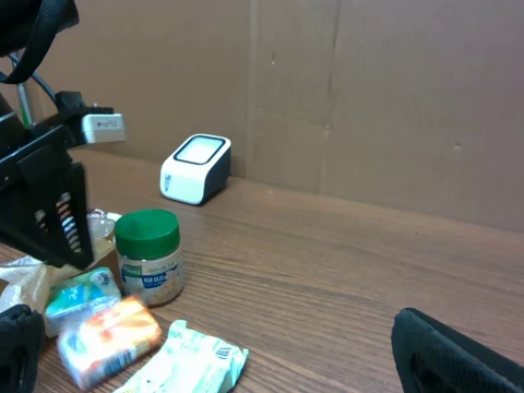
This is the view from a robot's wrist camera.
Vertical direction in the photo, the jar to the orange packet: down.
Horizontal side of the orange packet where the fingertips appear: right
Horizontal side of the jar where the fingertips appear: right
